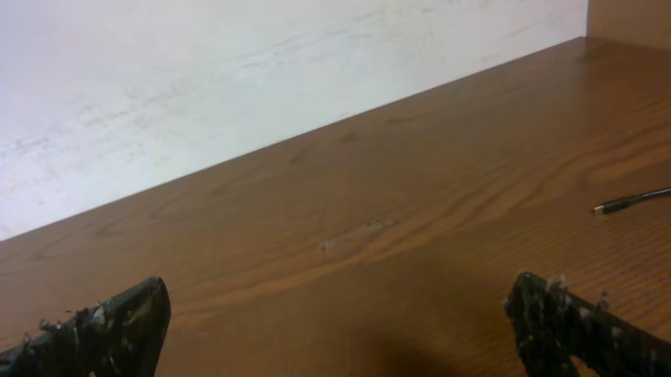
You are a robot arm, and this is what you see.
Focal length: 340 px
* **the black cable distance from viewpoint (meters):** 0.288
